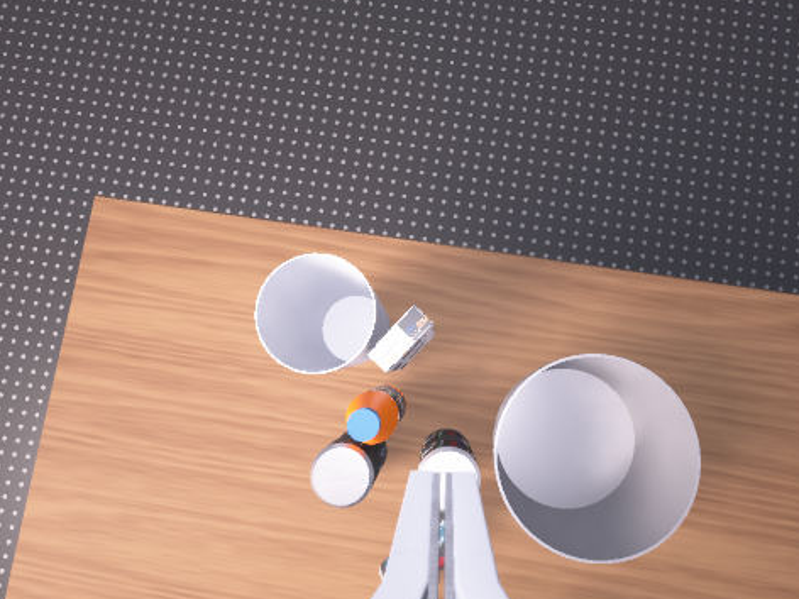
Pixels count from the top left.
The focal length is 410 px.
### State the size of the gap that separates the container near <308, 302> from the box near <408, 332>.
5 mm.

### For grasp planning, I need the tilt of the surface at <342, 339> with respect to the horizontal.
0 deg.

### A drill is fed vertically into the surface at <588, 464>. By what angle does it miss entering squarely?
0 deg.

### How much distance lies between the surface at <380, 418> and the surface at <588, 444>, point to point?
298 mm.

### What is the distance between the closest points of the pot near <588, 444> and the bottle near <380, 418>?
104 mm.

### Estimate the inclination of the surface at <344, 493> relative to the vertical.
90 deg.

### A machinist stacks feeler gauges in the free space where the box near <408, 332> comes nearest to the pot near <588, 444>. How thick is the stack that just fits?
109 mm.

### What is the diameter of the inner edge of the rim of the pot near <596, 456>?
209 mm.

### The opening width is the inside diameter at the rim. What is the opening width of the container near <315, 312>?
107 mm.

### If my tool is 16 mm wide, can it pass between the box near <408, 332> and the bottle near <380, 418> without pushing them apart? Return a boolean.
True

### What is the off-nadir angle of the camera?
10 deg.

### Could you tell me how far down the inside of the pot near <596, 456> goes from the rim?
106 mm.

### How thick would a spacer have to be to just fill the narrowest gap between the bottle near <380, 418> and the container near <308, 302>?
31 mm.

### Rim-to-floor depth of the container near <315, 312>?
185 mm.

